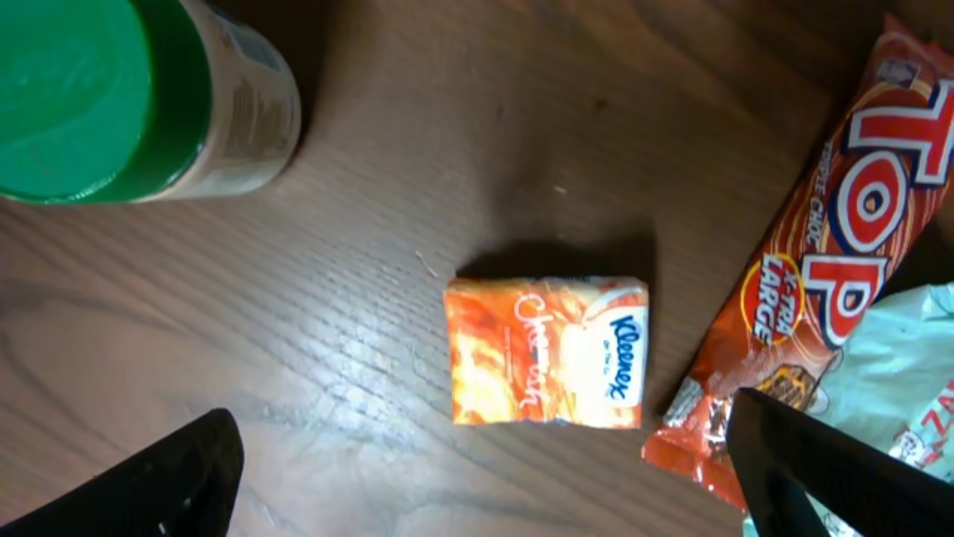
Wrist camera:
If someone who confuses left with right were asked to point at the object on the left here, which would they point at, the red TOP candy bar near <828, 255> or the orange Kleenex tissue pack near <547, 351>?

the red TOP candy bar

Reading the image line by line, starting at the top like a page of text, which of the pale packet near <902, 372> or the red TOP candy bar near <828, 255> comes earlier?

the red TOP candy bar

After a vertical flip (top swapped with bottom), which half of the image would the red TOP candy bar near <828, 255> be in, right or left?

right

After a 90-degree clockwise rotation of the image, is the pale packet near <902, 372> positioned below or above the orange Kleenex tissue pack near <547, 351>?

below

